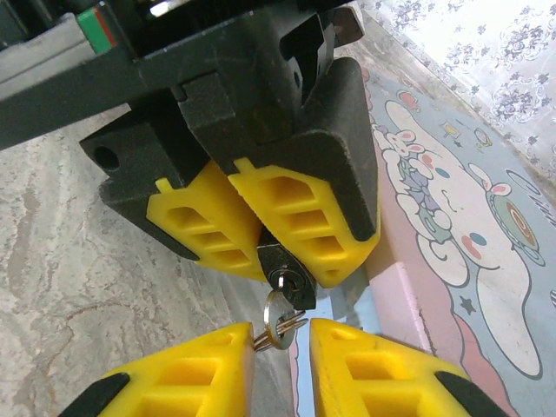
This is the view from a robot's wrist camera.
(1) What's the spatial distance between the padlock at (295, 287) and the surface at (383, 34) (centimeters)? Format: JSON
Solution: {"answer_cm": 57}
(2) Say which is more distant from the camera: the surface at (441, 36) or the padlock at (295, 287). Format: JSON
Solution: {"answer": "surface at (441, 36)"}
(3) What's the camera-distance offset of the surface at (383, 34) beyond the surface at (253, 349) (centimeters)? Format: JSON
Solution: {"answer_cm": 46}
(4) What's the range from the camera to the surface at (380, 21) (centimeters)? Format: JSON
Solution: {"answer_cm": 58}
(5) What depth would a depth sensor at the camera report for the surface at (131, 44) (centimeters)? Format: JSON
Solution: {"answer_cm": 5}
(6) depth from camera for the surface at (187, 316)
(in centimeters) Format: JSON
Solution: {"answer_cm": 14}
(7) How far away from the viewer does the surface at (103, 255) sit (centimeters)? Format: JSON
Solution: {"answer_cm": 14}
(8) The surface at (187, 316) to the surface at (380, 21), how far (centimeters)? Format: JSON
Solution: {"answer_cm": 61}
